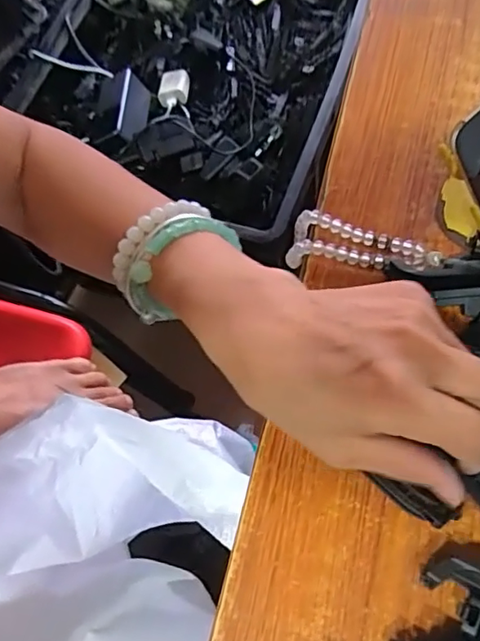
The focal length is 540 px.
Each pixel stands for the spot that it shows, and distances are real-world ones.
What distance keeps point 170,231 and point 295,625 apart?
7.36 inches

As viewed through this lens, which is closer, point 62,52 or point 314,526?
point 314,526

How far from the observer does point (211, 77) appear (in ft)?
2.774

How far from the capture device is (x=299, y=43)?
2.756ft

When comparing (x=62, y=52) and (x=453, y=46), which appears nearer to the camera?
(x=453, y=46)

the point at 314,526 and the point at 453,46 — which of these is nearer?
the point at 314,526

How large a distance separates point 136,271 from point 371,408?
136 millimetres

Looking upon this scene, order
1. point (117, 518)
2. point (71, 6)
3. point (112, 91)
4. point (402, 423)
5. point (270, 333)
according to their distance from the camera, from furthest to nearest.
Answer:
1. point (71, 6)
2. point (112, 91)
3. point (117, 518)
4. point (270, 333)
5. point (402, 423)

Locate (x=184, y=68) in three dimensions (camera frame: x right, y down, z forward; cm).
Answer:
(-7.7, -37.9, 84.8)

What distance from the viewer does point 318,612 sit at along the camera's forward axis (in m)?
0.228

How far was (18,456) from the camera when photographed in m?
0.385

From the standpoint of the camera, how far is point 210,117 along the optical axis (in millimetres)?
815

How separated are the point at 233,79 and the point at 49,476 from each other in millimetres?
645

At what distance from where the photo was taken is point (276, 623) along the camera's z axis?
0.230 meters

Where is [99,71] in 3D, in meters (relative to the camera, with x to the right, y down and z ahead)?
(-0.195, -0.356, 0.823)

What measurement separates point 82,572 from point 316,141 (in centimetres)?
55.4

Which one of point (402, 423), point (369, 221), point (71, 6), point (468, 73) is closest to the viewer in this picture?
point (402, 423)

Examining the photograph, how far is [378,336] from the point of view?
18.7 cm

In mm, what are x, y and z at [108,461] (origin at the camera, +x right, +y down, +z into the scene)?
(-98, 110, 427)

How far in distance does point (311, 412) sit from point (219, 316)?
0.059m

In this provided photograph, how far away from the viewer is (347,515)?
24.3 cm

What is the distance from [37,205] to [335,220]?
0.539 ft

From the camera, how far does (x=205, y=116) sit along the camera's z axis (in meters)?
0.817
